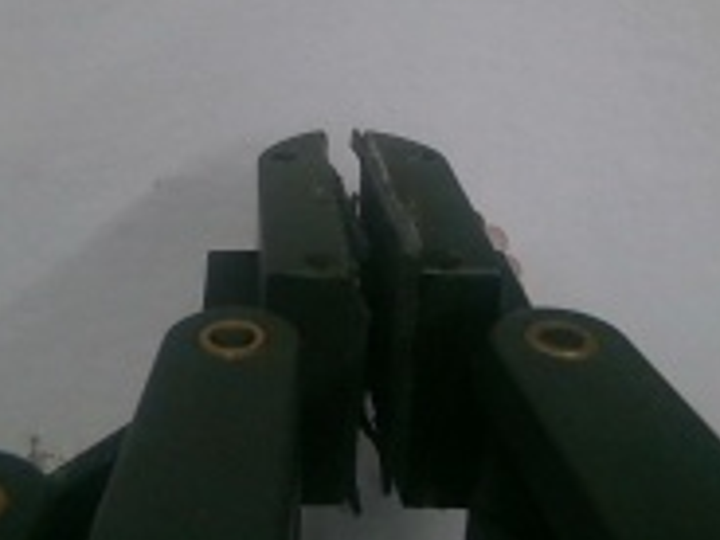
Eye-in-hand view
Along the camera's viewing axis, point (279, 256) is 8.0 cm out.
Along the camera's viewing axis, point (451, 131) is 12.3 cm out.
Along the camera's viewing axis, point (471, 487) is 8.4 cm out.
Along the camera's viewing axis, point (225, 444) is 6.2 cm out.
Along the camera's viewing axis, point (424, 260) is 7.9 cm out.
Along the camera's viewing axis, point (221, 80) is 11.9 cm out.
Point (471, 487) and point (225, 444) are 3.1 cm apart.
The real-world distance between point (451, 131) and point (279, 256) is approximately 5.2 cm.
